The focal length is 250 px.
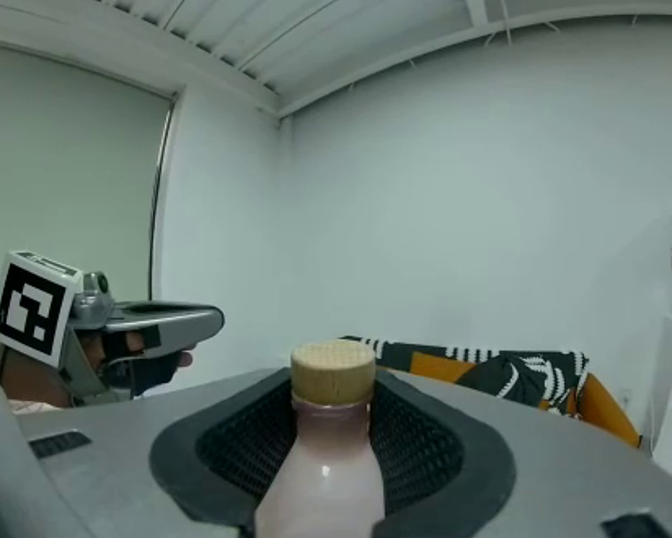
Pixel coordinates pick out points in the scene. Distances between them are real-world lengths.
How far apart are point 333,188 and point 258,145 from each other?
87.3cm

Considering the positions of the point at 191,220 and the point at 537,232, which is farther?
the point at 191,220

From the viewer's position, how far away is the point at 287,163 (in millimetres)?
2280

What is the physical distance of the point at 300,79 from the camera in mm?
1932

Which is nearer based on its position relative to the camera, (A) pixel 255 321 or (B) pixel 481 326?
(B) pixel 481 326

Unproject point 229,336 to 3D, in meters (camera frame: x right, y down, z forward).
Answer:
(-0.850, 0.547, 1.857)

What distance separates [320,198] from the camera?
2044 millimetres

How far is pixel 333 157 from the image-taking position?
1.971 meters

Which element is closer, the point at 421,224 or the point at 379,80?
the point at 421,224

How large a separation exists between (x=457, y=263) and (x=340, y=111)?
63.68 inches

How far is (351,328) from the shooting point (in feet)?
6.037

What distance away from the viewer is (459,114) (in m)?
1.368

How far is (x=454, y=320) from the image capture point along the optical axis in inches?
55.52

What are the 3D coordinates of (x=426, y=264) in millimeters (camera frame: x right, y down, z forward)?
(576, -23, 1520)

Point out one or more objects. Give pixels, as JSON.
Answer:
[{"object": "tan-capped pink bottle", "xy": [322, 494]}]

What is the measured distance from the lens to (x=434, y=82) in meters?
1.451

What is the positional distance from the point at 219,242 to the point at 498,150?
2040 millimetres

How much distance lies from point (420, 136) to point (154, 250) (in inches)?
82.00
